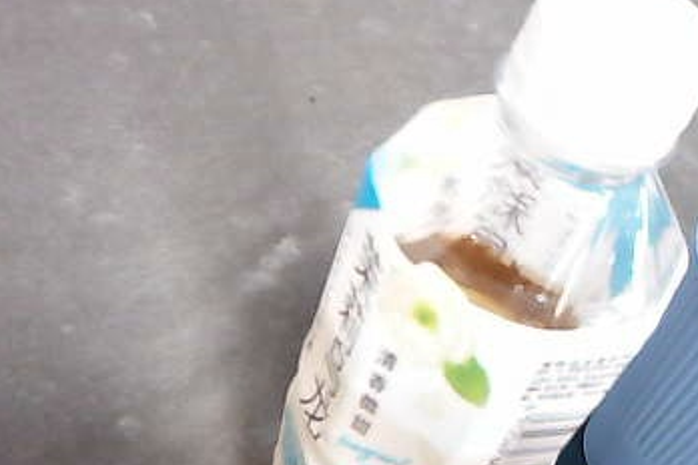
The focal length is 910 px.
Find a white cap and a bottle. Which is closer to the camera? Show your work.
White cap: pixel (608, 67), depth ≈ 13.3 cm
Bottle: pixel (510, 257), depth ≈ 15.5 cm
Comparison: 13.3 < 15.5
Closer to the camera: white cap
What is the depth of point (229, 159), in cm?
39.6
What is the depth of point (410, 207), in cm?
15.7
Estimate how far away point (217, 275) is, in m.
0.355
